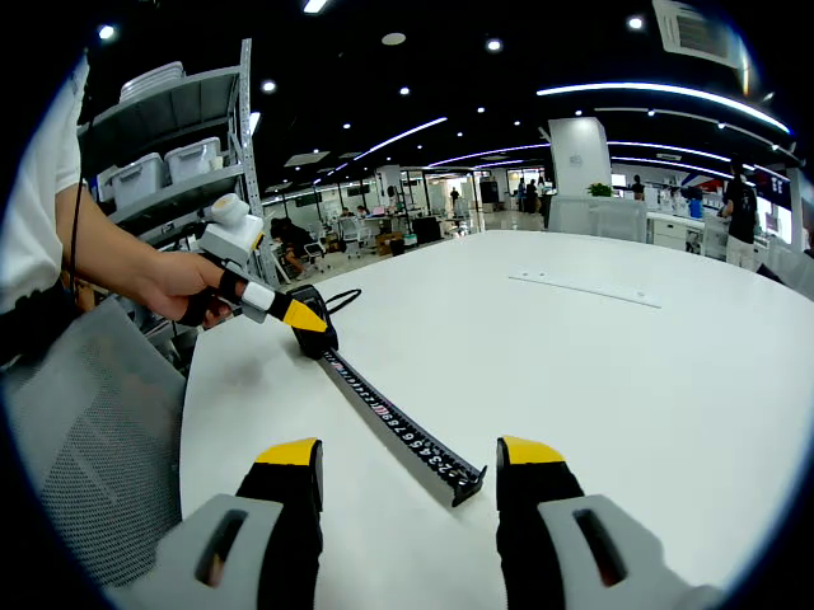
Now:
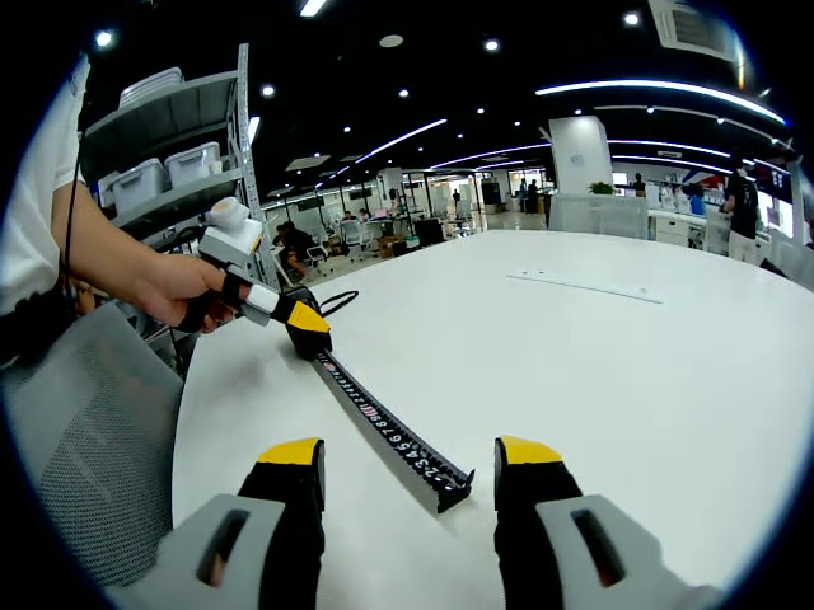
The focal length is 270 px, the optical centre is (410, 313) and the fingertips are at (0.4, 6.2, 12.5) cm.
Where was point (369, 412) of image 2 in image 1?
[380, 411]
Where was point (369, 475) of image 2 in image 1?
[373, 474]
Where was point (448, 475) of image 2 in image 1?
[461, 471]
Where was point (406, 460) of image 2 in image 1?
[420, 457]
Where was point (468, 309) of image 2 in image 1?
[470, 309]
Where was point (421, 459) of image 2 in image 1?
[434, 456]
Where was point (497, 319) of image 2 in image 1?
[499, 320]
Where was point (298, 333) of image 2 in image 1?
[298, 332]
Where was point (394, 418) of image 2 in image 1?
[406, 417]
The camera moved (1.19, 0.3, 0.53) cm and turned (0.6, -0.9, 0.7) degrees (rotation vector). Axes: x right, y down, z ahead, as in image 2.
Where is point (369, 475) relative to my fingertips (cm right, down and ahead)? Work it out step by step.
Match in image 1: (373, 474)
Lens distortion: too large to triangulate
Estimated depth ≈ 15.2 cm
Right of the camera ≈ -2.7 cm
Down from the camera ≈ 10.6 cm
From the fingertips = (right, down, depth) - fingertips = (-2.7, 10.6, 15.2) - (0.4, 6.2, 12.5) = (-3.1, 4.4, 2.7) cm
Between the fingers? no
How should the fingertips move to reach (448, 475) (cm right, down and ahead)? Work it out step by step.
Match in image 1: (461, 471)
Lens distortion: too large to triangulate
Estimated depth ≈ 12.9 cm
Right of the camera ≈ 2.1 cm
Down from the camera ≈ 9.0 cm
From the fingertips = (right, down, depth) - fingertips = (2.1, 9.0, 12.9) - (0.4, 6.2, 12.5) = (1.7, 2.8, 0.4) cm
Between the fingers? no
